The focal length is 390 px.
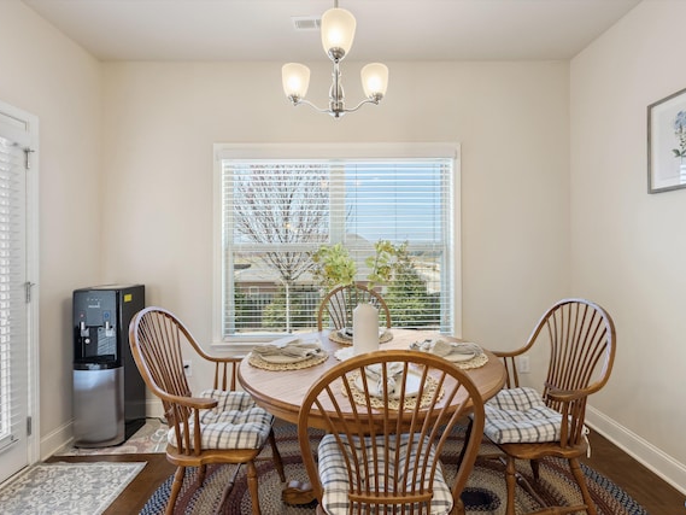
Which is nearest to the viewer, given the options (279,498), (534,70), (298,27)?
(279,498)

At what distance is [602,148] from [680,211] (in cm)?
77

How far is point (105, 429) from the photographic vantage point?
2.53 meters

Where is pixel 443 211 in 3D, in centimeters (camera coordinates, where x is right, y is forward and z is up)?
(78, 300, 36)

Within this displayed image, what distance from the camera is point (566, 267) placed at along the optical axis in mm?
2982

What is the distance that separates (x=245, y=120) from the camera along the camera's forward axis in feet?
9.76

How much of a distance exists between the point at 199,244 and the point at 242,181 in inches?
23.0

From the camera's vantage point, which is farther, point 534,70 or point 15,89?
point 534,70

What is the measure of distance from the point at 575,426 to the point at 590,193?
1846mm

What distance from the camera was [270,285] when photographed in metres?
3.02

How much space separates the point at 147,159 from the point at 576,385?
3.16 m

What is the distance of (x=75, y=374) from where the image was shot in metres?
2.54

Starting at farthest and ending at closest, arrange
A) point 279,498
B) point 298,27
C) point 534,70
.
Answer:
point 534,70 > point 298,27 > point 279,498

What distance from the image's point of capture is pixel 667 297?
2144 mm

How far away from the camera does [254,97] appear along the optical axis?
2.97m

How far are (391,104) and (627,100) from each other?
1532 millimetres

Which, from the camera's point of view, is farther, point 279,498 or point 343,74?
point 343,74

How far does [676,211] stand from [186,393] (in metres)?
2.79

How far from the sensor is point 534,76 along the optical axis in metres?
2.96

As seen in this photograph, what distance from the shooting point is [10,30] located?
2.20 meters

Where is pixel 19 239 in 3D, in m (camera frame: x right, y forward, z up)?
(-1.86, 2.26, 0.10)

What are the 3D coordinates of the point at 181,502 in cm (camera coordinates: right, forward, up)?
(-81, 195, -122)

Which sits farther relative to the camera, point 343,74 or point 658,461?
point 343,74
